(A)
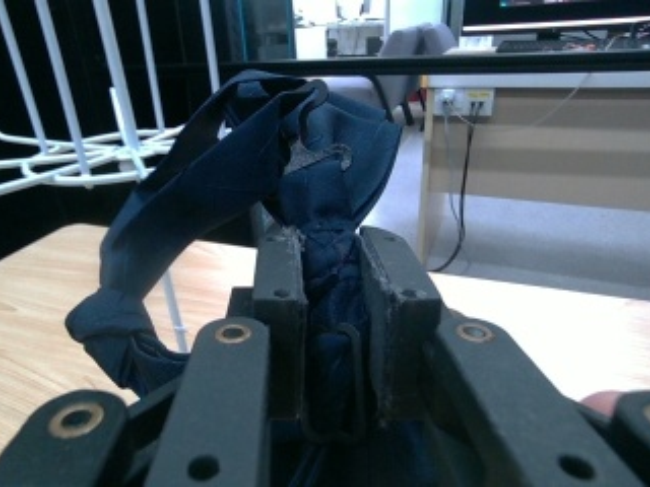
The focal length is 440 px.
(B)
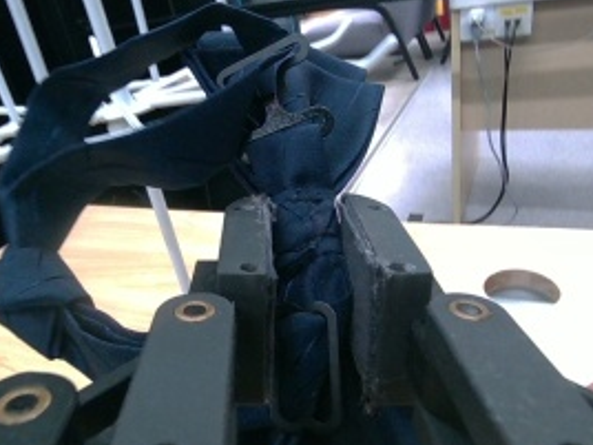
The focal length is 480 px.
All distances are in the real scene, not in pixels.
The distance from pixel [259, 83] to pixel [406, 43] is 3.38 m.
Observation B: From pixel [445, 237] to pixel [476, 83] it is 1.07 m.
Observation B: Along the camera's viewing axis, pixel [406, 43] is 3.22 m out.
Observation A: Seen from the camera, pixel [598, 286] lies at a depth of 1.54 m.
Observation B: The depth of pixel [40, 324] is 0.11 m.
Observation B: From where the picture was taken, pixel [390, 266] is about 0.08 m away.
